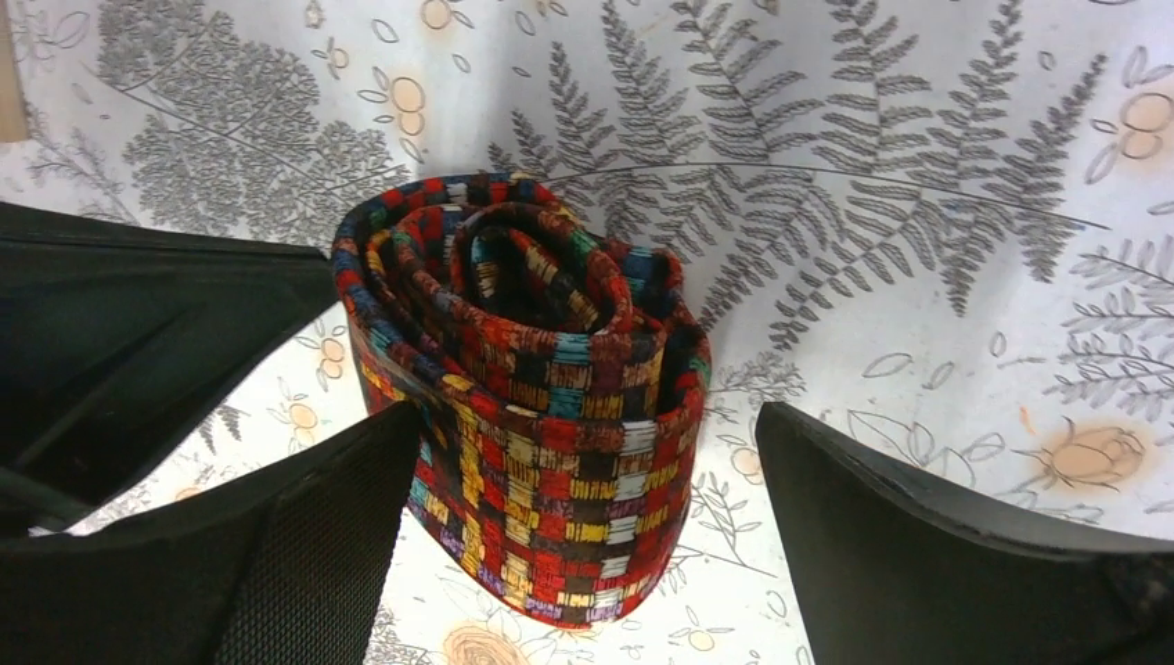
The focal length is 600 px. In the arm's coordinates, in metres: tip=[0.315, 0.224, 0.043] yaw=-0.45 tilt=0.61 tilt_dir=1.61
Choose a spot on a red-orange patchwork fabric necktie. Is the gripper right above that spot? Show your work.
Red-orange patchwork fabric necktie: at (519, 495)
Where the gripper would land: (589, 413)
Offset right in the image ≈ -0.002 m
Offset up in the image ≈ -0.002 m
Image right, in the arm's axes = (cos(yaw), sin(yaw)) = (cos(-0.45), sin(-0.45)) = (0.900, -0.435)
Image up, in the arm's axes = (-sin(yaw), cos(yaw)) = (0.435, 0.900)
Move = offset right · image right + offset up · image up = -0.002 · (0.900, -0.435) + (-0.002) · (0.435, 0.900) = (-0.003, -0.001) m
New position = tip + move = (0.315, 0.224) + (-0.003, -0.001) = (0.312, 0.223) m
Length of the move = √((-0.003)² + (-0.001)²) = 0.003 m
Lined up (within 0.02 m)? 0.003 < 0.02, so yes
